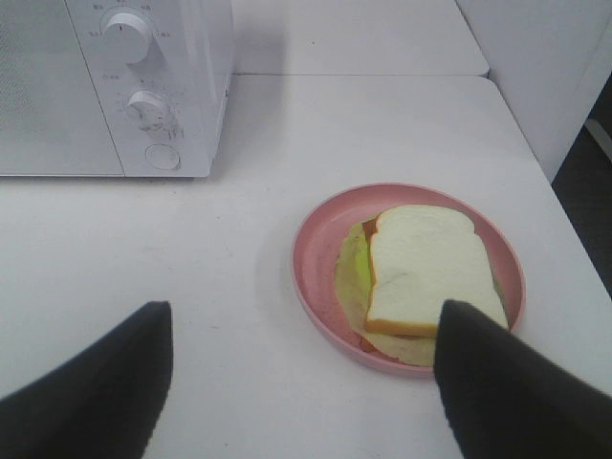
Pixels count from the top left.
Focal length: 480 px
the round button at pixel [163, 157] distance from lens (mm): 509
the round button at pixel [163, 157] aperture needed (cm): 3.5
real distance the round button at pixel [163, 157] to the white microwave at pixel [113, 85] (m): 0.091
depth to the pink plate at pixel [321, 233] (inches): 19.0
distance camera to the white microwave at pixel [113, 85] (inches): 17.5
